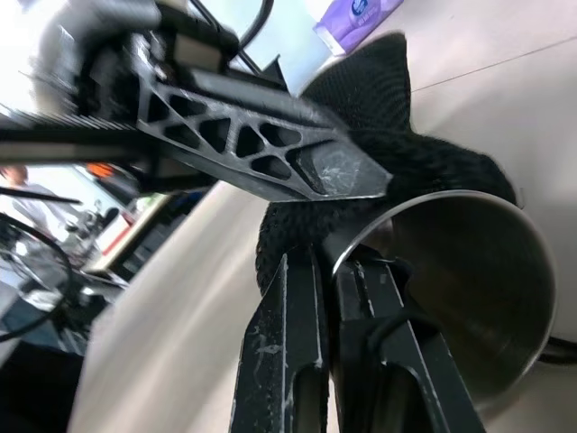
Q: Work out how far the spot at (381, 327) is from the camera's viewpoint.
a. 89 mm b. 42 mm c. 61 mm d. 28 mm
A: c
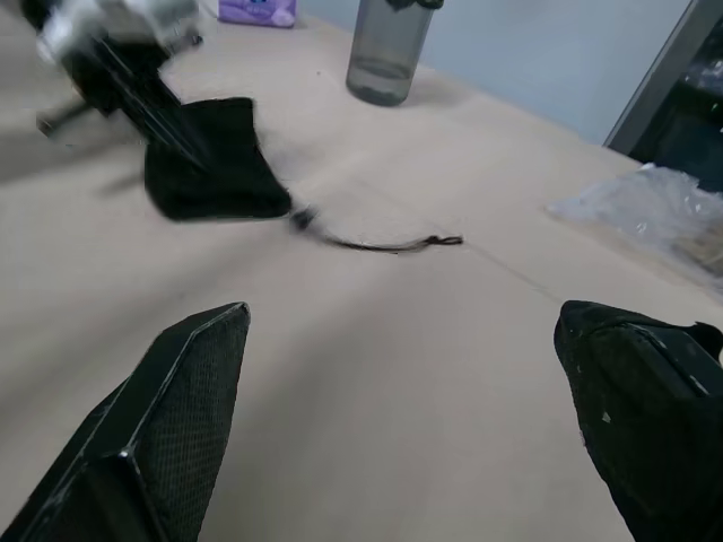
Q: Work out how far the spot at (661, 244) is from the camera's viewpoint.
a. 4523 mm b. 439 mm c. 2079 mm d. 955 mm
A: b
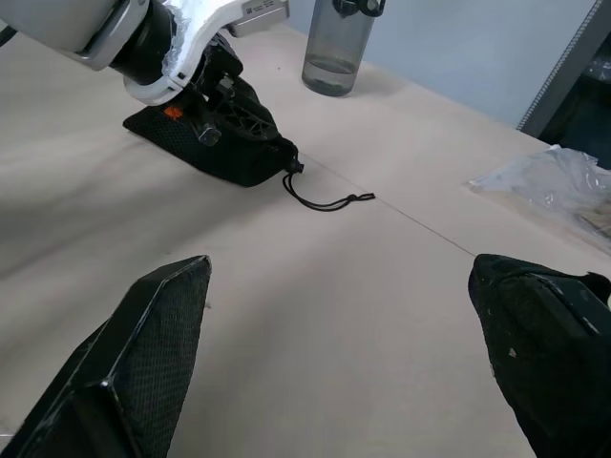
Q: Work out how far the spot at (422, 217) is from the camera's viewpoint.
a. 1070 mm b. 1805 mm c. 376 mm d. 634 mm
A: c
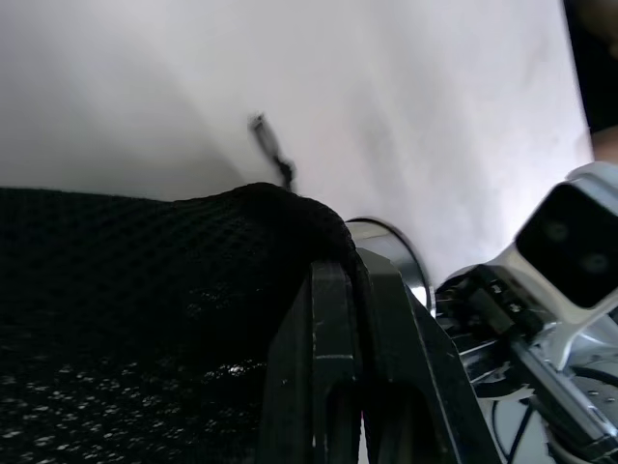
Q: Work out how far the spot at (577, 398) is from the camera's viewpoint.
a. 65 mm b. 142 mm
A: b
